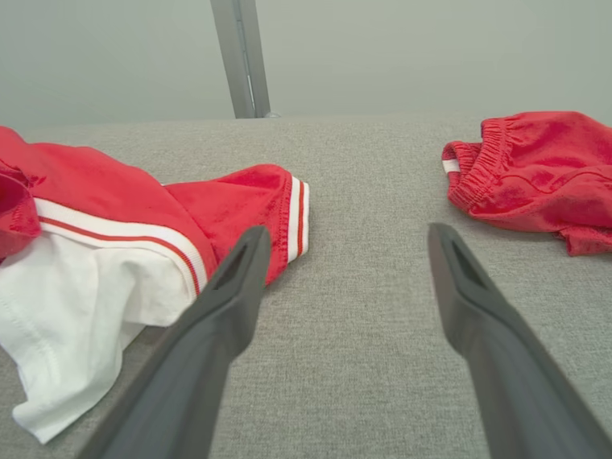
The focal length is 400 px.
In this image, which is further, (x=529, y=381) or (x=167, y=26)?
(x=167, y=26)

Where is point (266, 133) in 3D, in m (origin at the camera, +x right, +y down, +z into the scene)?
(-0.042, -0.100, 0.409)

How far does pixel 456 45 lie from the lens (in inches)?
24.31

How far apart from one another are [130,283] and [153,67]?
1.913 ft

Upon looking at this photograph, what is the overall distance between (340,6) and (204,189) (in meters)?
0.476

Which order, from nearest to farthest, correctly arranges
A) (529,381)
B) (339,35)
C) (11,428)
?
(529,381) < (11,428) < (339,35)

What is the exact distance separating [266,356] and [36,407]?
109 millimetres

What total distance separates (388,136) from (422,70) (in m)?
0.330

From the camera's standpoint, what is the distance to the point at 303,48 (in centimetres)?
64.0

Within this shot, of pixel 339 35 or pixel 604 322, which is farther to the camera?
pixel 339 35

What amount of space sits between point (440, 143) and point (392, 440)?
27.7cm

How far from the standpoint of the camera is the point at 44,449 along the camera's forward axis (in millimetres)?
194

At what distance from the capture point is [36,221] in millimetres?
213

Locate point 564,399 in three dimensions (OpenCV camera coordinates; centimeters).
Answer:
(4.1, 2.7, 6.1)

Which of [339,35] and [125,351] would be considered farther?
[339,35]

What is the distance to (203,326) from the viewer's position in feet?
0.265

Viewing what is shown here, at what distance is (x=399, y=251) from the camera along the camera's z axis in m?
0.265

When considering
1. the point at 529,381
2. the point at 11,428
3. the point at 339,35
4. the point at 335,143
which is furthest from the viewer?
the point at 339,35

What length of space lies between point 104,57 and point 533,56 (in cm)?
72.7

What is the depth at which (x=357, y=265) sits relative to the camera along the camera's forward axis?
25.9cm

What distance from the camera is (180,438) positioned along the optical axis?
0.065m

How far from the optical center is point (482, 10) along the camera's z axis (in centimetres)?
58.0

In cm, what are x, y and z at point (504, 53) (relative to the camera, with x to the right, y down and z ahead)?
(33.1, -29.4, 61.9)
